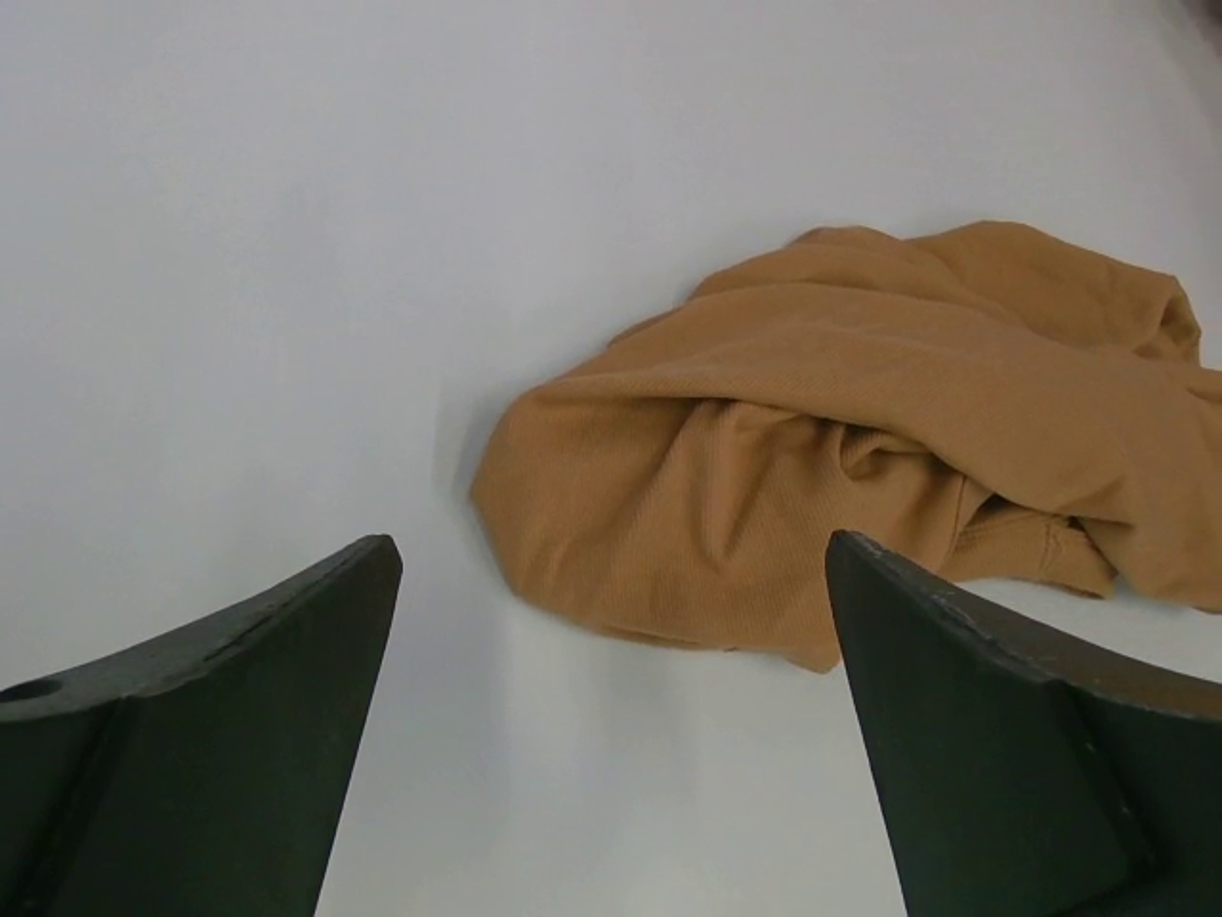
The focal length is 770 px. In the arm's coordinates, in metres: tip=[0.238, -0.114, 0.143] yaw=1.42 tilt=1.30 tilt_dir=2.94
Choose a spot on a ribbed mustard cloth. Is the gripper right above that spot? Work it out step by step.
Ribbed mustard cloth: at (982, 396)
Going straight down, the gripper lands at: (511, 655)
Offset right in the picture ≈ 0.169 m
Offset up in the picture ≈ 0.091 m
Picture right, in the arm's axes = (cos(yaw), sin(yaw)) = (cos(1.42), sin(1.42)) = (0.150, 0.989)
Picture up, in the arm's axes = (-sin(yaw), cos(yaw)) = (-0.989, 0.150)
Move = offset right * picture right + offset up * picture up = 0.169 * (0.150, 0.989) + 0.091 * (-0.989, 0.150) = (-0.065, 0.181) m
New position = tip + move = (0.238, -0.114) + (-0.065, 0.181) = (0.173, 0.067) m
Length of the move = sqrt((-0.065)^2 + 0.181^2) = 0.192 m
Lined up (within 0.02 m)? 0.192 >= 0.02, so no
